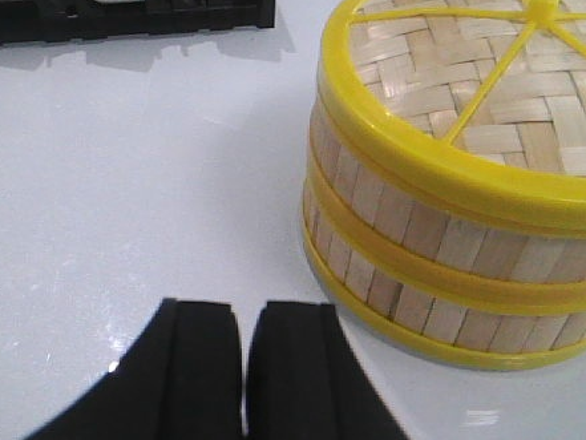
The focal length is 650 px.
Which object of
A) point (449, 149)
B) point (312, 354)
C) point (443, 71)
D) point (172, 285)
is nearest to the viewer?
point (312, 354)

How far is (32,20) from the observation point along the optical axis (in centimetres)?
56.9

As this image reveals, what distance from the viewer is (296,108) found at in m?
0.55

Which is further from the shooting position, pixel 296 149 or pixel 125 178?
pixel 296 149

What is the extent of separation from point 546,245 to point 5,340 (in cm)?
29.7

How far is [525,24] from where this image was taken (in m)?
0.34

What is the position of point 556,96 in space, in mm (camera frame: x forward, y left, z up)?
(316, -123, 58)

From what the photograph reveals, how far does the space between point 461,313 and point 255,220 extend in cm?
16.0

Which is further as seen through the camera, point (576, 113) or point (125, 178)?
point (125, 178)

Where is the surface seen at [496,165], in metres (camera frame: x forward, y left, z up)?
(0.295, -0.089, 0.024)

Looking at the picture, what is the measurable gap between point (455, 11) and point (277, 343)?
0.982 ft

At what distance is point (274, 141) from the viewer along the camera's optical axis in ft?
1.69

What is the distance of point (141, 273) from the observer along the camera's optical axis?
1.366 feet

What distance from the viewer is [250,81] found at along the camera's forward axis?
22.30 inches

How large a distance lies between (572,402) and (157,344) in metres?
0.34

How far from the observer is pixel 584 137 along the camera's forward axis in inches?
11.96

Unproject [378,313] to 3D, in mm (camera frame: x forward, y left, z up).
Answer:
(390, -50, -55)

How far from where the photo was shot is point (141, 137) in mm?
507

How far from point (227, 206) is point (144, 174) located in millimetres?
71

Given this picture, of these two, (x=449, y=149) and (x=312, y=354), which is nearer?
(x=312, y=354)

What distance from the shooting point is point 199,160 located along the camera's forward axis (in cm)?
49.4

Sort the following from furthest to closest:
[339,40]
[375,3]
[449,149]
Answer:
[375,3]
[339,40]
[449,149]

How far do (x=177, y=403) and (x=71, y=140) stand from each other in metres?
0.45
